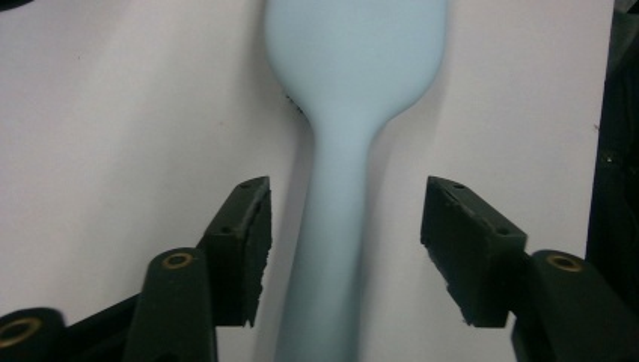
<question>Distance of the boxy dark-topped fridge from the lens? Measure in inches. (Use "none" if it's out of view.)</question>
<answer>none</answer>
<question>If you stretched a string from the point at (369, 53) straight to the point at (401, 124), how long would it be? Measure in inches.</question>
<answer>1.8 inches</answer>
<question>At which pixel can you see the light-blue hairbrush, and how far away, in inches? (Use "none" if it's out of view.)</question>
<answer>(354, 97), 4.8 inches</answer>
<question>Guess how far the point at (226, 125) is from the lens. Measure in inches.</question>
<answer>6.0 inches</answer>
